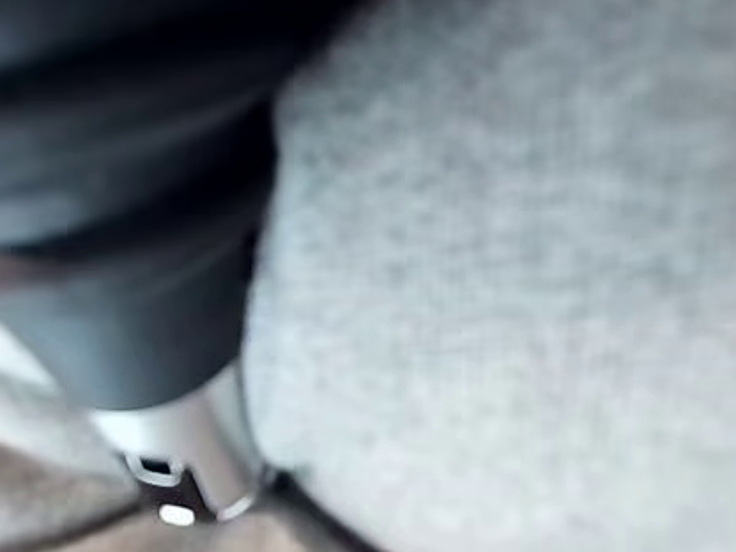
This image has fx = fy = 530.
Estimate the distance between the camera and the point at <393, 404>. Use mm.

70 mm

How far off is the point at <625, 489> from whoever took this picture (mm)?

64 mm

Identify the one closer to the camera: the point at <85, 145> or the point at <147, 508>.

the point at <85, 145>

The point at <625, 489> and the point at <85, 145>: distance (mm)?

70 mm

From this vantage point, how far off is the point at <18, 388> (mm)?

83 mm

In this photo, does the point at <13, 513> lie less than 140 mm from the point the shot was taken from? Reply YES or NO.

YES

